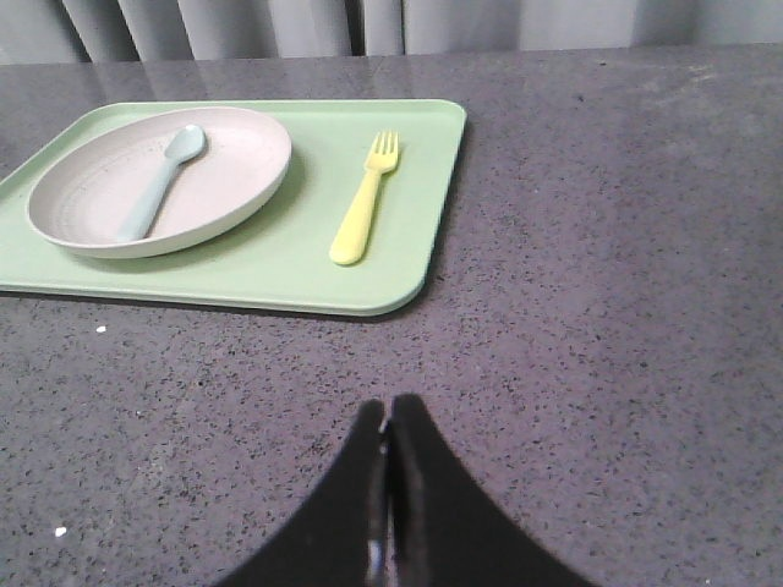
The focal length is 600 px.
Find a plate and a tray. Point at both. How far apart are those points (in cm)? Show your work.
Plate: at (82, 198), depth ≈ 48.2 cm
Tray: at (270, 263), depth ≈ 40.2 cm
Gap in the image plane ≈ 17.3 cm
Depth gap = 48.2 - 40.2 = 8.0 cm
Total distance = sqrt(gap in the image plane^2 + depth gap^2) = sqrt(17.3^2 + 8.0^2) = 19.1 cm
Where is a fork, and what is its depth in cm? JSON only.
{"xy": [349, 243], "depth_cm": 39.5}
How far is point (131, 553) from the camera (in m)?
0.26
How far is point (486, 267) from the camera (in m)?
0.38
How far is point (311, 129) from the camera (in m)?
0.54
